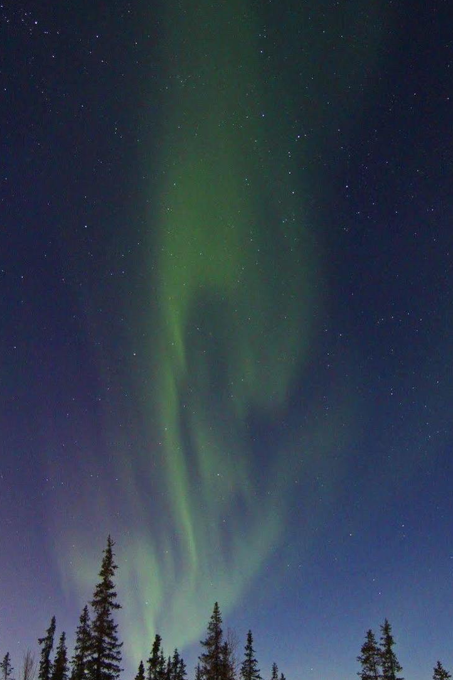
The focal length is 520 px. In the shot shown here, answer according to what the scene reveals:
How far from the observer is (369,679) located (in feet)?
136

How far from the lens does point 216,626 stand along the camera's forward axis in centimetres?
4065

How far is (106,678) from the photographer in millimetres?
31954

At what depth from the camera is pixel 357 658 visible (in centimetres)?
4310

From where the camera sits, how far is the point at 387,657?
42.2m

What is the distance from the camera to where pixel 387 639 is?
42960mm
